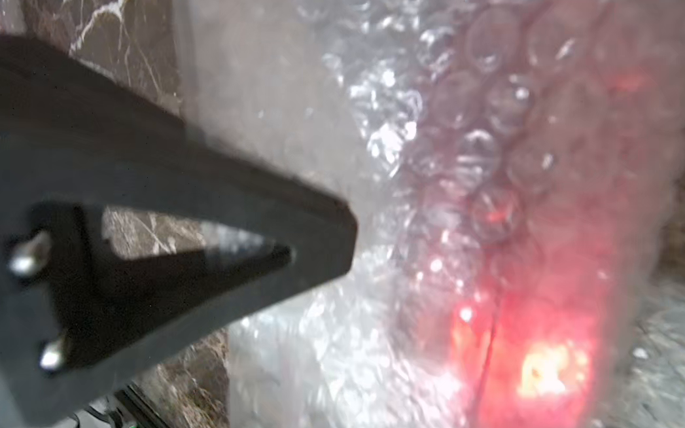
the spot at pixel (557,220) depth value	13.4 centimetres.
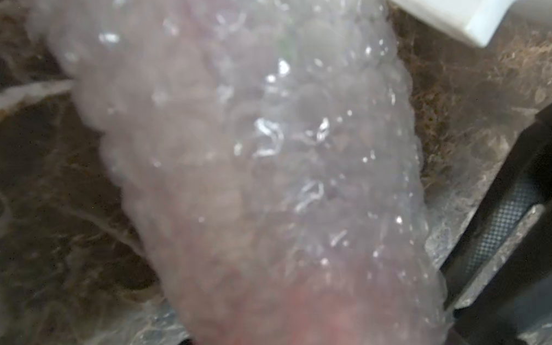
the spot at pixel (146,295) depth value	12.8 centimetres.
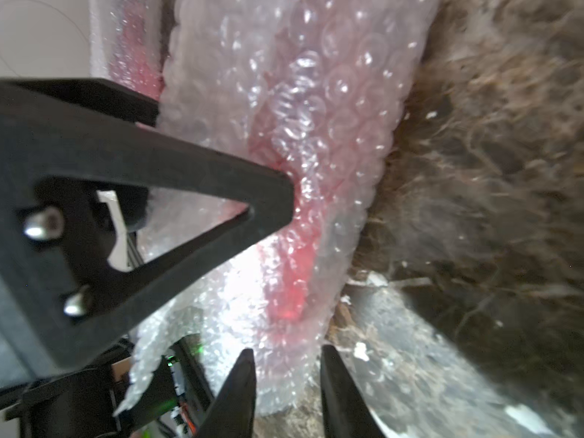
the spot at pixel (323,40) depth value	6.9 centimetres.
